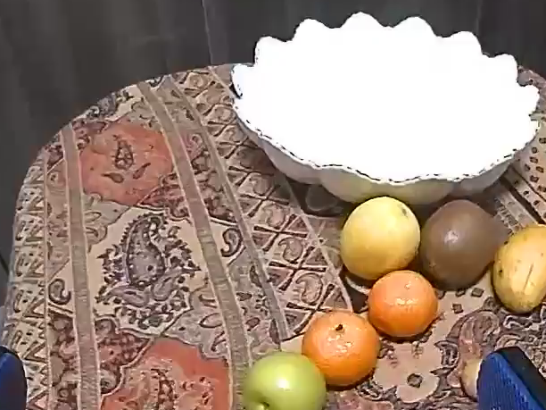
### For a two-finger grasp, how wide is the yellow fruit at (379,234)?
Roughly 0.057 m.

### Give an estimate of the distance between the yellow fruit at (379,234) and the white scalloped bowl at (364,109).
approx 0.226 m

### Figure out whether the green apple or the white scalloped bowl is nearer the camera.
The green apple is nearer the lens.

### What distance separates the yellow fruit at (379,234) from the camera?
The yellow fruit at (379,234) sits about 0.361 m away.

